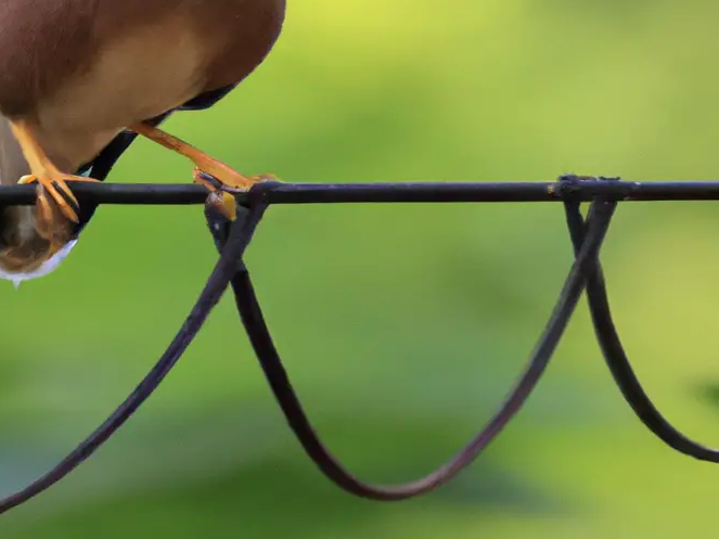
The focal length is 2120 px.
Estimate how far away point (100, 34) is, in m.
0.573
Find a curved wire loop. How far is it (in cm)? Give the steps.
Location: (484, 436)
Endpoints: (289, 422), (589, 279)
Size in pixels = √((589 − 289)² + (422 − 279)²) = 332 px
Real size ≈ 7.6 cm
Depth = focal length × real size ÷ size in pixels = 2120 × 7.6 ÷ 332 = 48.5 cm
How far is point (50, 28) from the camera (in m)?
0.573
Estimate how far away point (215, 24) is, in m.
0.578
